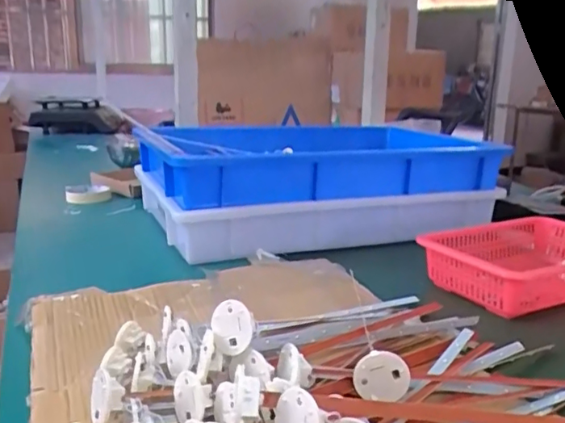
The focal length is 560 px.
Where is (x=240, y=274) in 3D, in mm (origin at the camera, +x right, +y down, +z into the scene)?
(-54, 80, 706)

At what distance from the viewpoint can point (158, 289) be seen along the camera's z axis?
63.3 cm

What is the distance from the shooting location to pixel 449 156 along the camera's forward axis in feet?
2.73

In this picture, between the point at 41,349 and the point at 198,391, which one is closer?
the point at 198,391

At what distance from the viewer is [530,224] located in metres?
0.78

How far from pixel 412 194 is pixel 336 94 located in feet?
6.98

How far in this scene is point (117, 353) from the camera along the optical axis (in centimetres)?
45.3

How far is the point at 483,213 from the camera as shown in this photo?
88.3cm

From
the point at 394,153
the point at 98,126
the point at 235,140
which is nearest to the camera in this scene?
the point at 394,153

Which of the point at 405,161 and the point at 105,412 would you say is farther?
the point at 405,161

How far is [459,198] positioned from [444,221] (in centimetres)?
4.3

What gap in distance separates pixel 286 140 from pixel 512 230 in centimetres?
45.8

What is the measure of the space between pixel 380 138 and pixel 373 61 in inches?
6.88

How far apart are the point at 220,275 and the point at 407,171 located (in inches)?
12.53

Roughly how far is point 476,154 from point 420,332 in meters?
0.40

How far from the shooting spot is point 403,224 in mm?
850

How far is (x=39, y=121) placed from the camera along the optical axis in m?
1.75

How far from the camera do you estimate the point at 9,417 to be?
1.415 feet

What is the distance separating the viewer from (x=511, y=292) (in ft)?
1.97

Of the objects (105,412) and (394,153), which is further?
(394,153)

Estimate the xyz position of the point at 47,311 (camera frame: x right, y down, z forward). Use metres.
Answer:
(-0.240, 0.102, 0.568)

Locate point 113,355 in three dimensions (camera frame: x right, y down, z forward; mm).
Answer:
(-136, 116, 448)

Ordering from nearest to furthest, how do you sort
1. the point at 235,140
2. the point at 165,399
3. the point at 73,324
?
1. the point at 165,399
2. the point at 73,324
3. the point at 235,140
